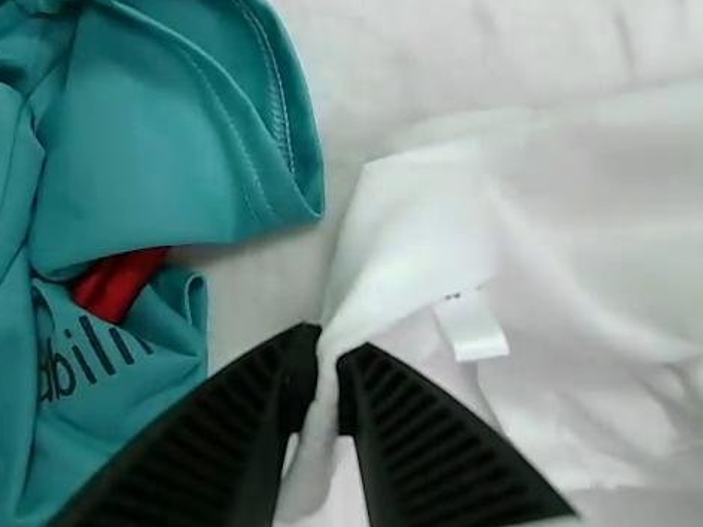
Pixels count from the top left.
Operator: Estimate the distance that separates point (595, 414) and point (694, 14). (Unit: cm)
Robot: 11.6
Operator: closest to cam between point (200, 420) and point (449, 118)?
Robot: point (200, 420)
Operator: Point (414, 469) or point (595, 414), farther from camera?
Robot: point (595, 414)
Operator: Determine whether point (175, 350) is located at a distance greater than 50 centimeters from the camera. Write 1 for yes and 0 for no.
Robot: 0
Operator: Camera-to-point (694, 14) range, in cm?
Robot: 18.9
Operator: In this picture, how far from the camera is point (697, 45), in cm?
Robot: 18.9
